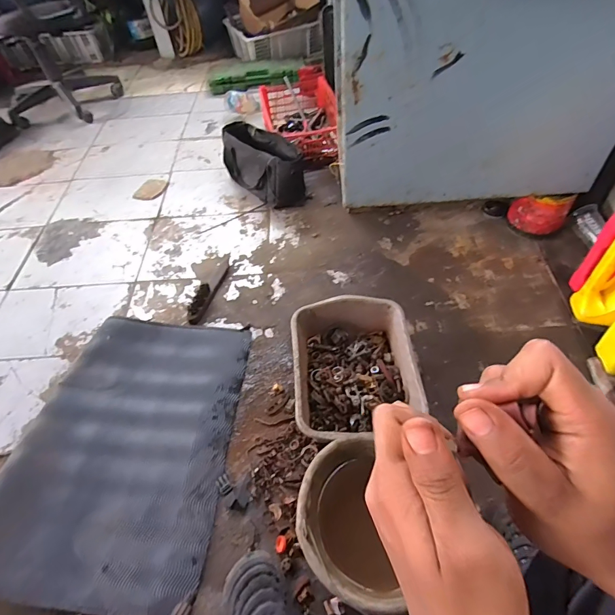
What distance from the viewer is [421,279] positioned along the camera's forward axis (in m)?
1.146

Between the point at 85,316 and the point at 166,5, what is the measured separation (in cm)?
165.5

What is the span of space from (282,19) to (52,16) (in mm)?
1048

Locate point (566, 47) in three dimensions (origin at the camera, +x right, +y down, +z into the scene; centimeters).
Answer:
(52.3, -52.4, 80.0)

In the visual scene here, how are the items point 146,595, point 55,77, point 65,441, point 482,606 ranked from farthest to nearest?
point 55,77
point 65,441
point 146,595
point 482,606

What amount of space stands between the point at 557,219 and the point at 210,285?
1.026 m

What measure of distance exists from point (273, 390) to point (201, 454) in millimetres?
212

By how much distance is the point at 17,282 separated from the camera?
1240mm

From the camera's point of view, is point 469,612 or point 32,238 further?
point 32,238

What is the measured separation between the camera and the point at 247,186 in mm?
1423

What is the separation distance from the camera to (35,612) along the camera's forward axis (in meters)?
0.682

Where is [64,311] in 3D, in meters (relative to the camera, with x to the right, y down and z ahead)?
(-0.704, 0.010, 1.149)

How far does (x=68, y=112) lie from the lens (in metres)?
1.784

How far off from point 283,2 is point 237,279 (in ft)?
5.529

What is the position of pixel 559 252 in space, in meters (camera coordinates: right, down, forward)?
(0.741, -0.161, 1.169)

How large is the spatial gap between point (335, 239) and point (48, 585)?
1.056m

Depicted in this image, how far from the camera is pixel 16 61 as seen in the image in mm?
2058

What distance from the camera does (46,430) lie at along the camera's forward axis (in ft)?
2.973

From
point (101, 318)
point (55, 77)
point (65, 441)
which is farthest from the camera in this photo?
point (55, 77)

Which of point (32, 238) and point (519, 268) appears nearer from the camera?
point (519, 268)

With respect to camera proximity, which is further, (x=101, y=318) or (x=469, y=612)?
(x=101, y=318)

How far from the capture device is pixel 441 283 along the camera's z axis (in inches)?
44.73

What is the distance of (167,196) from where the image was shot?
4.747ft
